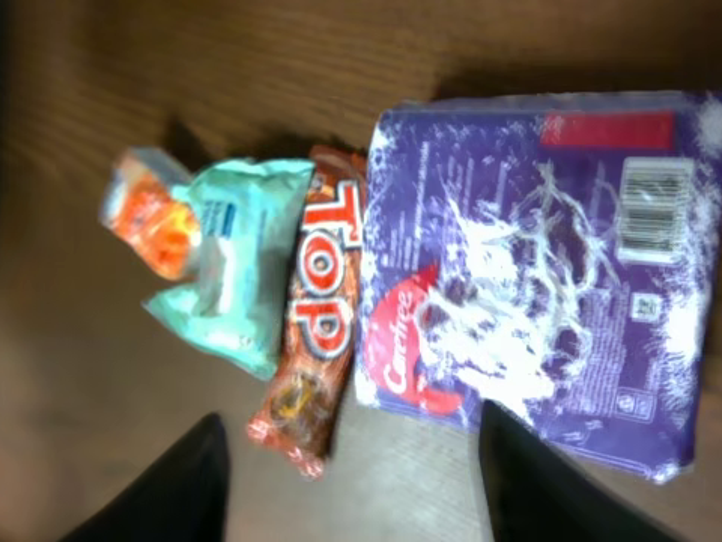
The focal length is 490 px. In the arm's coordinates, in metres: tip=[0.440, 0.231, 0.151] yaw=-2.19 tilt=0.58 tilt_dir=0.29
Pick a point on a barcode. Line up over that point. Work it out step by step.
Barcode: pixel (653, 193)
Spot straight below the gripper: (460, 343)
Gap right in the image ≈ 0.058 m
Gap up in the image ≈ 0.053 m
Image right, in the arm's axes = (cos(yaw), sin(yaw)) = (cos(-2.19), sin(-2.19)) = (-0.580, -0.814)
Image up, in the arm's axes = (-sin(yaw), cos(yaw)) = (0.814, -0.580)
Move = gap right × image right + gap up × image up = 0.058 × (-0.580, -0.814) + 0.053 × (0.814, -0.580) = (0.010, -0.078) m
New position = tip + move = (0.440, 0.231) + (0.010, -0.078) = (0.450, 0.153) m
Distance to move = √(0.010² + (-0.078)²) = 0.079 m
Lined up already (within 0.02 m)? 0.079 ≥ 0.02, so no
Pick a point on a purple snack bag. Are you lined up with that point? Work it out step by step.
Purple snack bag: pixel (546, 196)
Spot straight below the gripper: (460, 343)
Gap right in the image ≈ 0.027 m
Gap up in the image ≈ 0.054 m
Image right, in the arm's axes = (cos(yaw), sin(yaw)) = (cos(-2.19), sin(-2.19)) = (-0.580, -0.814)
Image up, in the arm's axes = (-sin(yaw), cos(yaw)) = (0.814, -0.580)
Move = gap right × image right + gap up × image up = 0.027 × (-0.580, -0.814) + 0.054 × (0.814, -0.580) = (0.028, -0.053) m
New position = tip + move = (0.440, 0.231) + (0.028, -0.053) = (0.468, 0.178) m
Distance to move = √(0.028² + (-0.053)²) = 0.060 m
Lined up (within 0.02 m)? 0.060 ≥ 0.02, so no
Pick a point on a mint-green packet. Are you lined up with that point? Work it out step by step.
Mint-green packet: pixel (221, 310)
Spot straight below the gripper: (460, 343)
Gap right in the image ≈ -0.130 m
Gap up in the image ≈ -0.002 m
Image right, in the arm's axes = (cos(yaw), sin(yaw)) = (cos(-2.19), sin(-2.19)) = (-0.580, -0.814)
Image up, in the arm's axes = (-sin(yaw), cos(yaw)) = (0.814, -0.580)
Move = gap right × image right + gap up × image up = -0.130 × (-0.580, -0.814) + (-0.002) × (0.814, -0.580) = (0.074, 0.107) m
New position = tip + move = (0.440, 0.231) + (0.074, 0.107) = (0.514, 0.338) m
Distance to move = √(0.074² + 0.107²) = 0.130 m
Lined up (within 0.02 m)? 0.130 ≥ 0.02, so no
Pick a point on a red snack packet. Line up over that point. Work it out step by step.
Red snack packet: pixel (289, 426)
Spot straight below the gripper: (460, 343)
Gap right in the image ≈ -0.101 m
Gap up in the image ≈ -0.066 m
Image right, in the arm's axes = (cos(yaw), sin(yaw)) = (cos(-2.19), sin(-2.19)) = (-0.580, -0.814)
Image up, in the arm's axes = (-sin(yaw), cos(yaw)) = (0.814, -0.580)
Move = gap right × image right + gap up × image up = -0.101 × (-0.580, -0.814) + (-0.066) × (0.814, -0.580) = (0.005, 0.120) m
New position = tip + move = (0.440, 0.231) + (0.005, 0.120) = (0.445, 0.351) m
Distance to move = √(0.005² + 0.120²) = 0.120 m
Lined up already (within 0.02 m)? 0.120 ≥ 0.02, so no
